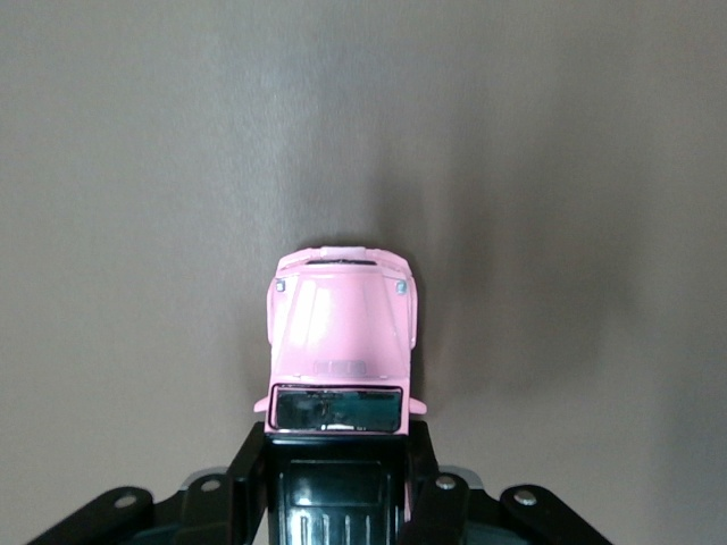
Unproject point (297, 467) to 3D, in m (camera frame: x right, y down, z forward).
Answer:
(-0.021, 0.057, 0.132)

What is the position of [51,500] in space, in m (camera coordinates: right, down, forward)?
(-0.139, 0.098, 0.192)

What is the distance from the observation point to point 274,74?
0.155m

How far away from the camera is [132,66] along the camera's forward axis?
155 millimetres

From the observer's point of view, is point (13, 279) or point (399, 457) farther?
point (13, 279)

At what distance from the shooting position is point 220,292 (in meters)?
0.172

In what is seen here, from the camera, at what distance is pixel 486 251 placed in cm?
16.6

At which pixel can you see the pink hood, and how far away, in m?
[342, 329], 0.141 m

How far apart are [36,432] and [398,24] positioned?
0.716ft

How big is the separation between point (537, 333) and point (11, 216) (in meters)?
0.208

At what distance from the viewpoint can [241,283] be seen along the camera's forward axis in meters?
0.171

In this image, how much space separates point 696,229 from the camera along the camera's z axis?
0.535 ft

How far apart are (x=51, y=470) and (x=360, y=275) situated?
16.6cm

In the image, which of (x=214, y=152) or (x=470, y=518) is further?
(x=214, y=152)

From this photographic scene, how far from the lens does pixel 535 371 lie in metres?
0.176

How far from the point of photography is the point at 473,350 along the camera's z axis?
174 millimetres

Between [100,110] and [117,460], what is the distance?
0.143 metres

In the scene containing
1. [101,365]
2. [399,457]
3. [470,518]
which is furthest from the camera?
[101,365]
